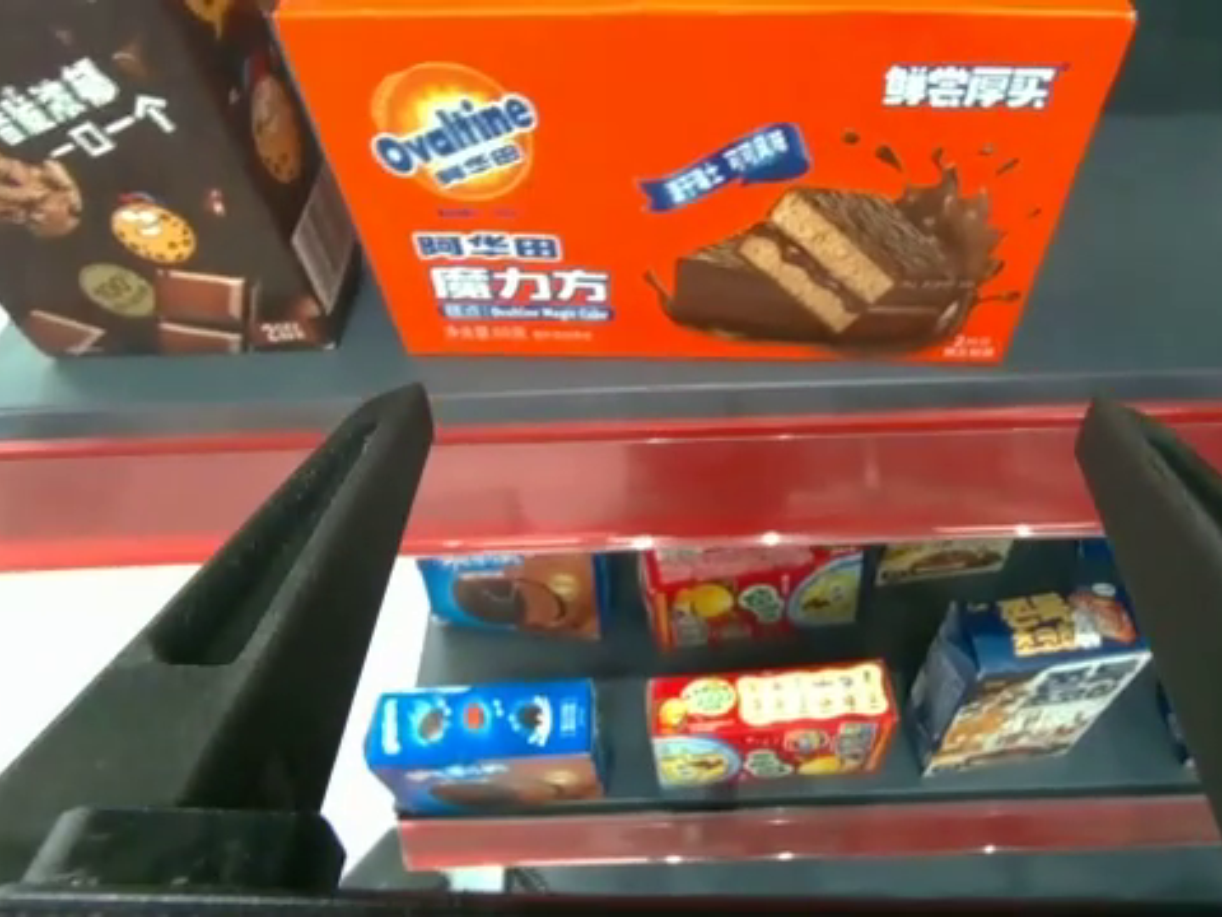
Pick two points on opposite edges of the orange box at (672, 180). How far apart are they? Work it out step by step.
True size ≈ 16.6 cm
Endpoints: (339, 180), (1070, 180)
Size in the image = 1070 - 339 = 731 px
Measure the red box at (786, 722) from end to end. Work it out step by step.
True size ≈ 14.1 cm
Endpoints: (650, 734), (893, 714)
Size in the image = √((893 - 650)² + (734 - 714)²) = 244 px
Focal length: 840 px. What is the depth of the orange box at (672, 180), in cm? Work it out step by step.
Depth = focal length × true size / size in the image = 840 × 16.6 / 731 = 19.1 cm
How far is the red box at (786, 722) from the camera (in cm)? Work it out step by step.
Depth = focal length × true size / size in the image = 840 × 14.1 / 244 = 48.5 cm
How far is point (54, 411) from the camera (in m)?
0.224
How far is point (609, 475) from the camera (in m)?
0.228
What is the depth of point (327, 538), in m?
0.094
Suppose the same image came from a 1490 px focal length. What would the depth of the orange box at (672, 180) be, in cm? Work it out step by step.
Depth = focal length × true size / size in the image = 1490 × 16.6 / 731 = 33.8 cm
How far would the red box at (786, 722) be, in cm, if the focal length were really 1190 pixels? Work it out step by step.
Depth = focal length × true size / size in the image = 1190 × 14.1 / 244 = 68.8 cm
